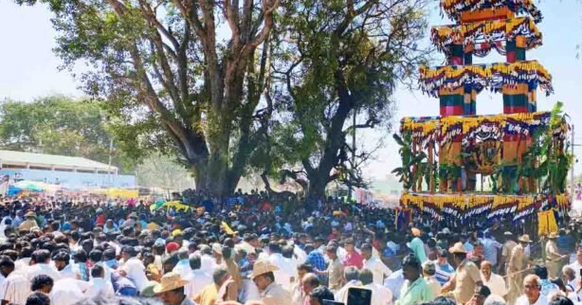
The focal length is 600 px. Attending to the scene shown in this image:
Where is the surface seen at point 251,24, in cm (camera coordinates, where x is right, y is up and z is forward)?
(-151, 494, 2315)

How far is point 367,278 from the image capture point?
611cm

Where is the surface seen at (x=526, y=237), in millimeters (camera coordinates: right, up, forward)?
(4538, -1635, 11379)

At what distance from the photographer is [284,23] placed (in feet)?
77.5

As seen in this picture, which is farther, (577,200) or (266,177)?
(577,200)

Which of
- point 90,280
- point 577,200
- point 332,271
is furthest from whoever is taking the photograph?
point 577,200

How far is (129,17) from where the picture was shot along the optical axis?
771 inches

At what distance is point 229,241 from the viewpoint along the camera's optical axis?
825 centimetres

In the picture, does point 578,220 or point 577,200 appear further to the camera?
point 577,200

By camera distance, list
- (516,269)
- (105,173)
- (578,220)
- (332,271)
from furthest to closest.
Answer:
(105,173) → (578,220) → (516,269) → (332,271)

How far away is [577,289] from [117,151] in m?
45.9

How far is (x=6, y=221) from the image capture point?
13.4m

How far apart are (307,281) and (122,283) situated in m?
2.21

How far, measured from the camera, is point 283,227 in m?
14.7

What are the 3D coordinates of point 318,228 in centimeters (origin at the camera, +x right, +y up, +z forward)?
(67, -188, 1479)

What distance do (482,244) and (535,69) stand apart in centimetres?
1124

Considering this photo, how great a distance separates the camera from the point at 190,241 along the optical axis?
938 centimetres

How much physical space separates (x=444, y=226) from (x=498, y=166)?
13.7 ft

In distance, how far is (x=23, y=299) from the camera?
6083 millimetres

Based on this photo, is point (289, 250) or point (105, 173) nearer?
point (289, 250)

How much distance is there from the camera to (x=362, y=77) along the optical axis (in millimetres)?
24911

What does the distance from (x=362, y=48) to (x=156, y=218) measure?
13.9 metres

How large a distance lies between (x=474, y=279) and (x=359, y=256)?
100 inches
